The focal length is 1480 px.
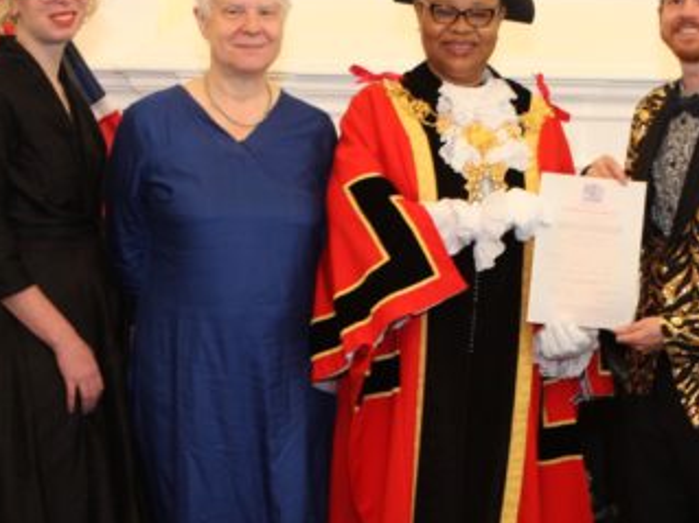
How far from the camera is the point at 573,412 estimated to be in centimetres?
289

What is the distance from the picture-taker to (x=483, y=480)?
2816 millimetres

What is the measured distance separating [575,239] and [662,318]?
0.23 meters

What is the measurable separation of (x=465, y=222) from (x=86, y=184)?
726mm

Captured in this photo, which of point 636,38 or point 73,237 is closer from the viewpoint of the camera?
point 73,237

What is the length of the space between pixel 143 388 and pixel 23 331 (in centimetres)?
24

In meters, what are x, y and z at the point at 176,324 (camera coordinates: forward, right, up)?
(2.76, -0.32, -0.12)

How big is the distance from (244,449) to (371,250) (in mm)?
452

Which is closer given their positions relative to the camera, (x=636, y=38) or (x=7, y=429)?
(x=7, y=429)

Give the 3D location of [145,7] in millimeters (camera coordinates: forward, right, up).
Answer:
(4139, -546, 686)

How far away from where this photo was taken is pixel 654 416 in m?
2.87

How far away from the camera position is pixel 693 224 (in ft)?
9.06

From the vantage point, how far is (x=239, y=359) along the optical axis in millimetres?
2746

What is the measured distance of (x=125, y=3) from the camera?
163 inches

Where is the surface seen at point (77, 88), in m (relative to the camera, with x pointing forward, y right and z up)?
(2.95, -0.52, 0.33)

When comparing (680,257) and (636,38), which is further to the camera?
(636,38)

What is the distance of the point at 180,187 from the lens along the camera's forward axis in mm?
2718

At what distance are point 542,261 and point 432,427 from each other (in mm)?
377

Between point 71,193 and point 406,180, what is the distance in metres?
0.63

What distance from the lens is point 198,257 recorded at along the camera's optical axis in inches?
107

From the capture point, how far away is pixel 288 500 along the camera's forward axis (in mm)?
2779
